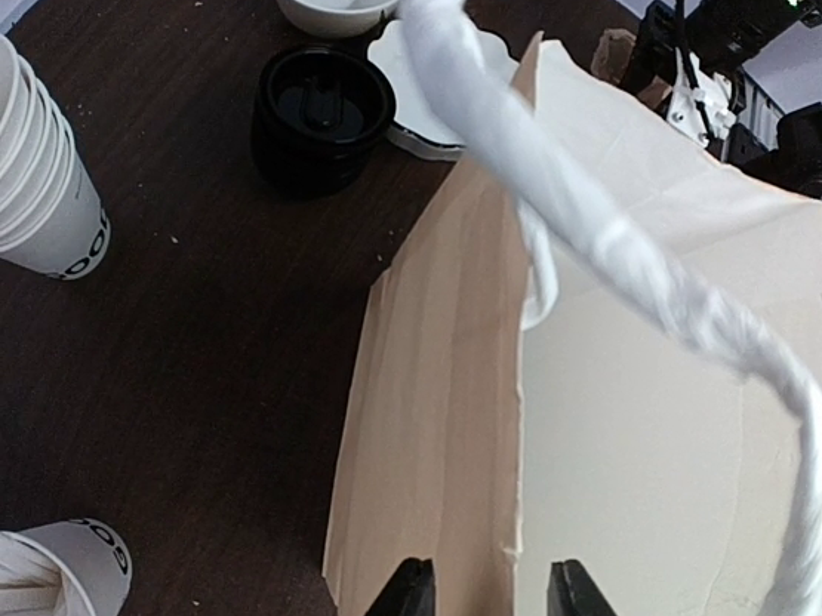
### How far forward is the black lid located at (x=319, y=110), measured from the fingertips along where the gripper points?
9.9 inches

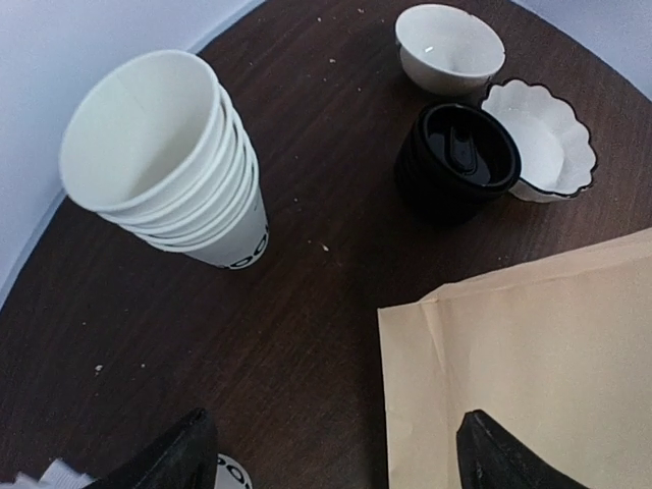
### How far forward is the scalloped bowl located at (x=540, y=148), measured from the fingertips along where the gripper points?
10.7 inches

